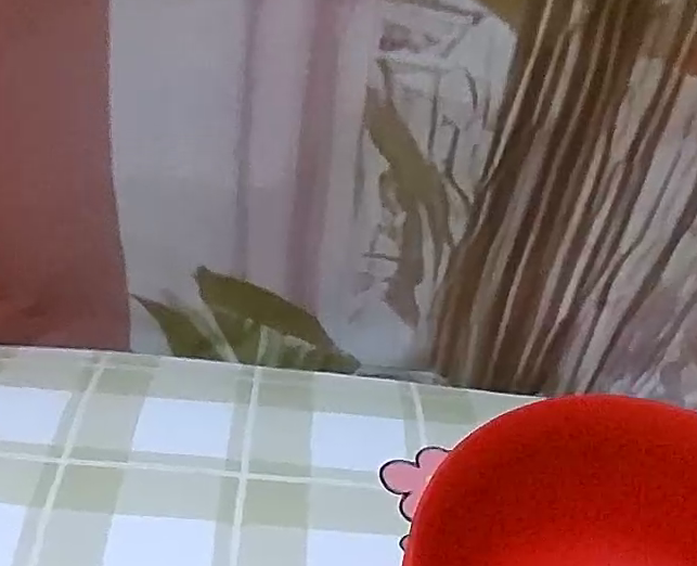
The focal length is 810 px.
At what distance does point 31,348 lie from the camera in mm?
317

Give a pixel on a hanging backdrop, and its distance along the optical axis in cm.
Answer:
[580,62], 25.7 cm

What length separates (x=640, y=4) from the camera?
241 mm

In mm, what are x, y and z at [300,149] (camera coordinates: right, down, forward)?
(-17, -48, 285)

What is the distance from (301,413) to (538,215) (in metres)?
0.11

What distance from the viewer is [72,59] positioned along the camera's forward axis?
258 mm

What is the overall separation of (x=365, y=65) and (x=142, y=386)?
0.454ft

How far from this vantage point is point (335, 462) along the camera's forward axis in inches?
10.53

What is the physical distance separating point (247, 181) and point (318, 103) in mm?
41

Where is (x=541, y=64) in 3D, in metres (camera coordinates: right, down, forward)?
(0.061, -0.075, 0.259)

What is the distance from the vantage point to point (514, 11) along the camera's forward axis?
247mm

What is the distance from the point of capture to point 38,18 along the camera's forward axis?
24.6cm

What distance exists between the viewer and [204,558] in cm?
22.6

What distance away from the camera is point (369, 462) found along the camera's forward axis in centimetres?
26.9

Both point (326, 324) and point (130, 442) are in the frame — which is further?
point (326, 324)

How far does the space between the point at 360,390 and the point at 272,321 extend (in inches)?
2.17

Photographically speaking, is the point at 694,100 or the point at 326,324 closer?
the point at 694,100

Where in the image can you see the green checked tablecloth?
(37, 564)
